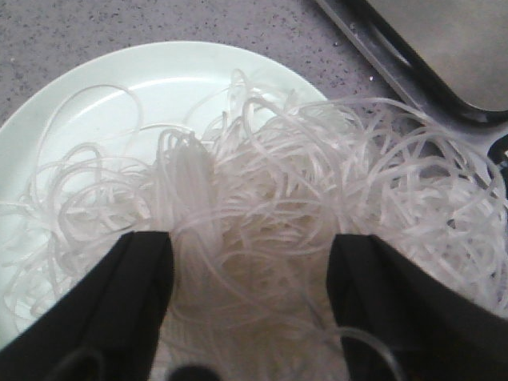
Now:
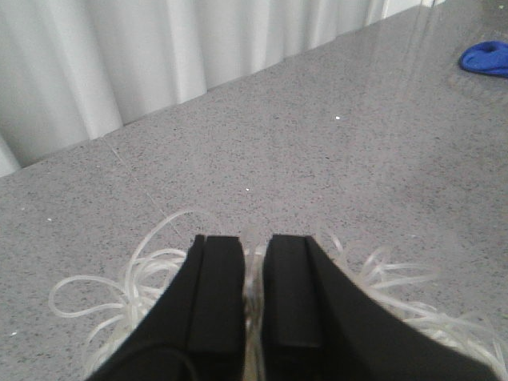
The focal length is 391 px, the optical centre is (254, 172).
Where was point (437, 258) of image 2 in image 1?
out of view
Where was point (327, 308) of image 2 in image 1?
on the gripper
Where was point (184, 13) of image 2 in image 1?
out of view
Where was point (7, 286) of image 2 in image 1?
out of view
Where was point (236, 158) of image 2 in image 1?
out of view
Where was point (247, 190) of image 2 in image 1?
out of view
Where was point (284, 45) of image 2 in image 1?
out of view
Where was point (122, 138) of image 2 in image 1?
out of view
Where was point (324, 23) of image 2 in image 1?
out of view
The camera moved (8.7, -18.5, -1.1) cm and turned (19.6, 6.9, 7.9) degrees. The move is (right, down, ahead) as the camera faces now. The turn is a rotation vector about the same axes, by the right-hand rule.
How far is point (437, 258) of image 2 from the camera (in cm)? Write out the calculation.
Match in image 1: out of view, so can't triangulate
Estimated depth ≈ 37.6 cm
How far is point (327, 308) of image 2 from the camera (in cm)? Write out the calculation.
Match in image 1: it moves with the camera, so can't triangulate
Estimated depth ≈ 8.0 cm
